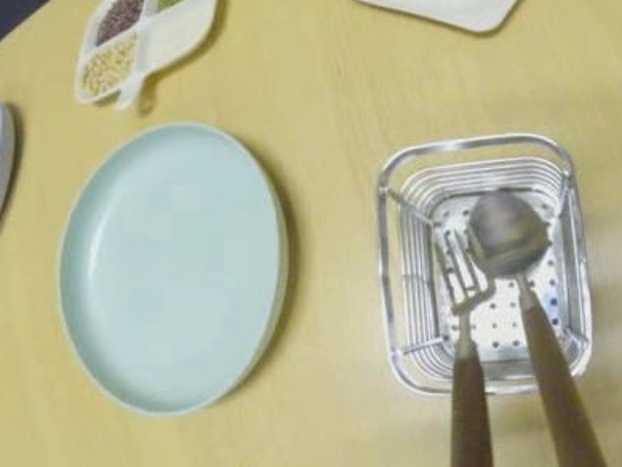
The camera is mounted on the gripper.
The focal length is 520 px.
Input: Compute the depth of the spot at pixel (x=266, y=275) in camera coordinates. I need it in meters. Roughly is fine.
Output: It's about 0.30 meters away.
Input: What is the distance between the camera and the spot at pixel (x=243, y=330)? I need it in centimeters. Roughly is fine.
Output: 30 centimeters or so.
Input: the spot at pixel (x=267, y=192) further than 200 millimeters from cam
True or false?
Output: true
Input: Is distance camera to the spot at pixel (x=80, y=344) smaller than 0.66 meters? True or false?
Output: true
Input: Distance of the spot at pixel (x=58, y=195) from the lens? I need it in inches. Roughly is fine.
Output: Around 17 inches.
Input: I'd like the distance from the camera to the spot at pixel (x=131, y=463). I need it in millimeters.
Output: It's roughly 344 millimeters from the lens.
